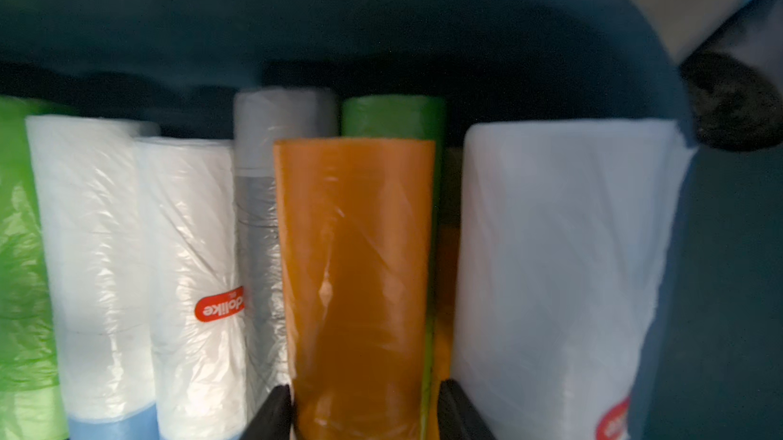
Query: To approach the white roll at (570, 189), should a gripper at the image's centre head right or left in the picture?
Result: Right
Query: After rotating the image 180 degrees, does the orange roll at (355, 187) appear to the left of the white roll at (570, 189)?
Result: No
